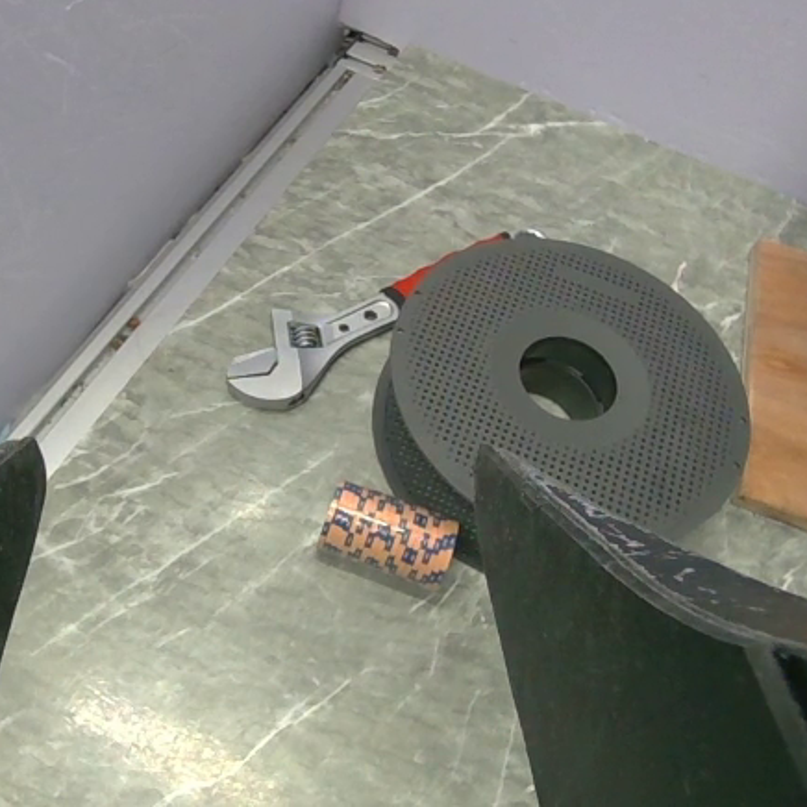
* **the wrench located at (276,372) forward offset from fingertips along the approach axis:** 0.227 meters
